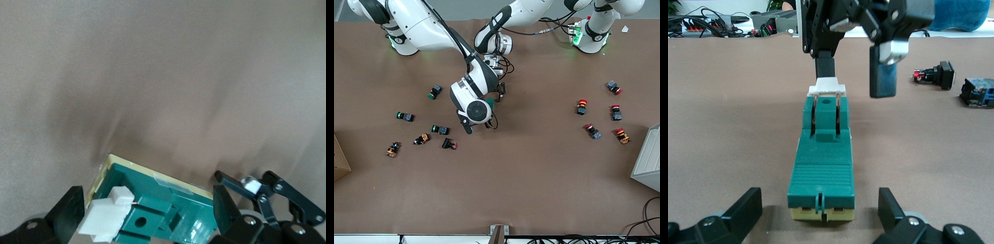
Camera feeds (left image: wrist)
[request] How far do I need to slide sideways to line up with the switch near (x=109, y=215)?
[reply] 24 mm to the left
